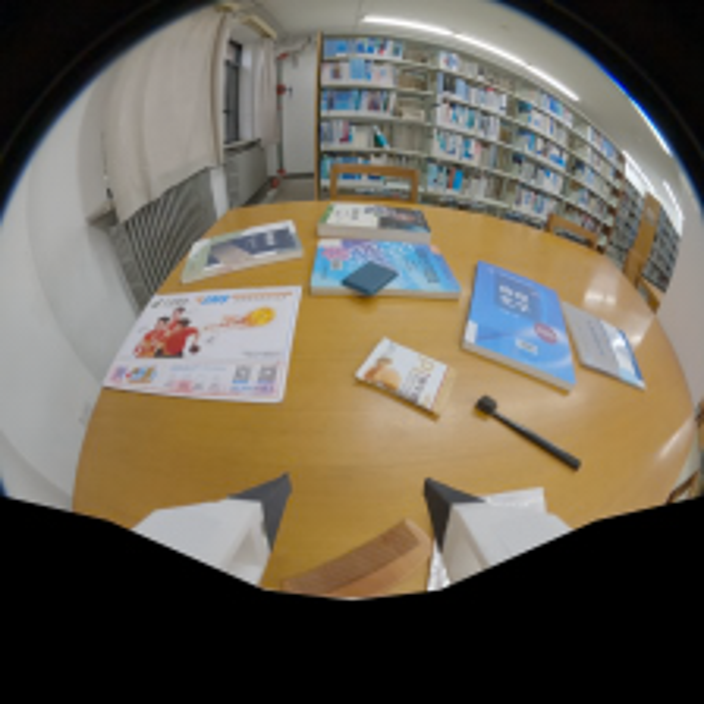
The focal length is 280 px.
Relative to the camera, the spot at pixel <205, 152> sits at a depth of 5 feet.
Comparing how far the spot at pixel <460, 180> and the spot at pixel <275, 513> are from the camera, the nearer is the spot at pixel <275, 513>.
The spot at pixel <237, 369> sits 1 foot from the camera.
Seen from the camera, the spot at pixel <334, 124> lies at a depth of 5 feet.
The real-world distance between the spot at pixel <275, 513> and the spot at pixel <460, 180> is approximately 8 feet.
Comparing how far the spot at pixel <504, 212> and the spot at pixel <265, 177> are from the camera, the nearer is the spot at pixel <504, 212>.
